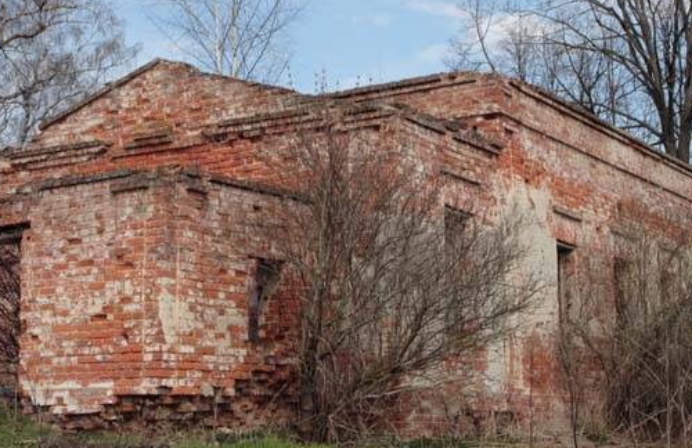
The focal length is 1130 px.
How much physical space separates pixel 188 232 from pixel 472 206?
13.9 feet

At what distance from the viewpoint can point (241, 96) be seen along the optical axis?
621 inches

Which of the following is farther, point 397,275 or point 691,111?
point 691,111

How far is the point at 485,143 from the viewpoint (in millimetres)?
15087

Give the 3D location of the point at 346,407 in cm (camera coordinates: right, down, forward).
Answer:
(0, 182, 1129)

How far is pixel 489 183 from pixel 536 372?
265 cm

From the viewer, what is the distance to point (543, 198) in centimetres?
1639

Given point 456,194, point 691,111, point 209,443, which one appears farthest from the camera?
point 691,111

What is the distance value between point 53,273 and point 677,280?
8505 mm

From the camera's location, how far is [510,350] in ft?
48.9

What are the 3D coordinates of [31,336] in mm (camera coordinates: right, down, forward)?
(-3401, 1223, 12026)

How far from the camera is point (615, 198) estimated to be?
1882cm

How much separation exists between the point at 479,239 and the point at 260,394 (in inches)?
116

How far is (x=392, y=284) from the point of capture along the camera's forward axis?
443 inches

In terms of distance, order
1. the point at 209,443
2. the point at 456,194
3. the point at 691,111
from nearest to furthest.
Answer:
1. the point at 209,443
2. the point at 456,194
3. the point at 691,111

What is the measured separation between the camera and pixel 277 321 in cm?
1264

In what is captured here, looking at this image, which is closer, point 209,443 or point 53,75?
point 209,443

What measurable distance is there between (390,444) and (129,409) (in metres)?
2.64

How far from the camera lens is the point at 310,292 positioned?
1137 centimetres

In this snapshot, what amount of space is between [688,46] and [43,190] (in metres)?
19.5

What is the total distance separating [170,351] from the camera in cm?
1138

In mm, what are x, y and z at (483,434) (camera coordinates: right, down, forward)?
(1644, 2530, 13784)

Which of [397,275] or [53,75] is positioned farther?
[53,75]
